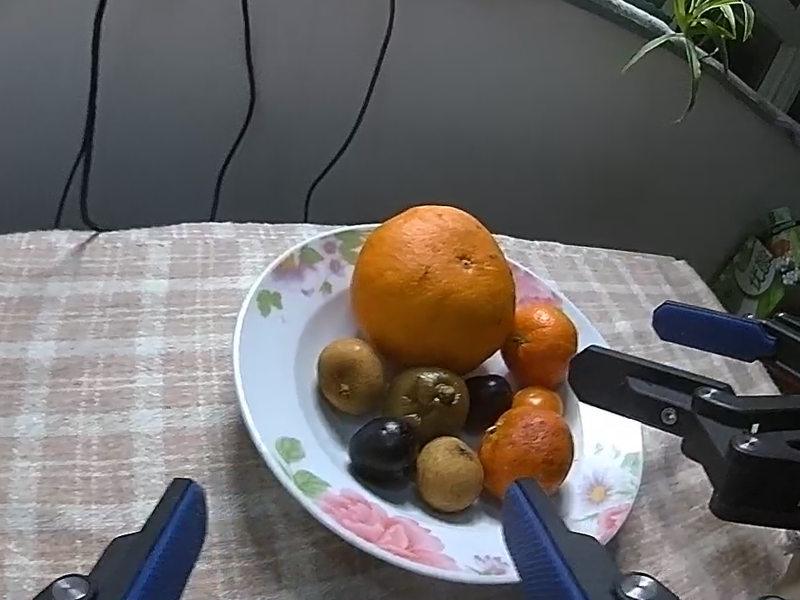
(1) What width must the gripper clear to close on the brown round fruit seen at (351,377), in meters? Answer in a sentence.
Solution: The width of the brown round fruit seen at (351,377) is 0.026 meters.
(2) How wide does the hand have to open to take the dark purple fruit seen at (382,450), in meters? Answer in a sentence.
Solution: To grasp the dark purple fruit seen at (382,450), the gripper must open about 0.023 meters.
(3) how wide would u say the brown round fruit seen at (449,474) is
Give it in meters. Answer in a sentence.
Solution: The estimated width of the brown round fruit seen at (449,474) is 0.024 meters.
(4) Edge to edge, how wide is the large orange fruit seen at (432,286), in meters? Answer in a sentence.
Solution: The large orange fruit seen at (432,286) is roughly 0.066 meters across.
